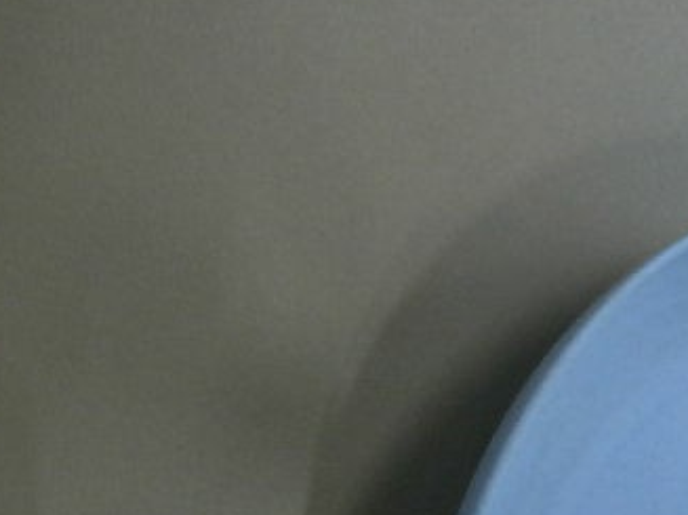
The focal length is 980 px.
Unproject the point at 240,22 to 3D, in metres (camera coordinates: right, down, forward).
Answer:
(-0.020, -0.046, 0.197)

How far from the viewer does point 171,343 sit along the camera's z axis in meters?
0.189

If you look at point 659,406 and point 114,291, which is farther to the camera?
point 659,406

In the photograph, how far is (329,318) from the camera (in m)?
0.204

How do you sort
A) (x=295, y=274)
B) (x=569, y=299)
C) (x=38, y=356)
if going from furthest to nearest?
(x=569, y=299)
(x=295, y=274)
(x=38, y=356)

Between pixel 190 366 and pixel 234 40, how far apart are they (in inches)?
2.52

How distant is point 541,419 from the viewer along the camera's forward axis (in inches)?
7.99

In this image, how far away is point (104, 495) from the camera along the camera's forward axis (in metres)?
0.184

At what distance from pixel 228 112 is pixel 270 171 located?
0.55 inches

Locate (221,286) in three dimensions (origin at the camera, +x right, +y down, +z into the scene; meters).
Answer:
(-0.024, 0.006, 0.194)

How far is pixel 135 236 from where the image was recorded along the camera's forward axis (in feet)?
0.613

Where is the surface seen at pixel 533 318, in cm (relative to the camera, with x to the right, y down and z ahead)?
(4.4, 1.4, 22.7)

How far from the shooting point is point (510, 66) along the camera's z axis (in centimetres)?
22.4

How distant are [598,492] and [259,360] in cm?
8.8

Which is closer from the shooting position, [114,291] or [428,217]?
[114,291]

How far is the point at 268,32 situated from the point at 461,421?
9.3cm

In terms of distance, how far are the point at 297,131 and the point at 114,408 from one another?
0.065 m

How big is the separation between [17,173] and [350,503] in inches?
3.62

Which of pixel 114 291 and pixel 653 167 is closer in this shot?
pixel 114 291

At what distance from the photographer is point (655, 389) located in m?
0.230

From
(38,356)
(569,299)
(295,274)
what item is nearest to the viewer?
(38,356)

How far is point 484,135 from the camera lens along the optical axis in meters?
0.221

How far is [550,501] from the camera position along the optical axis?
0.216 metres
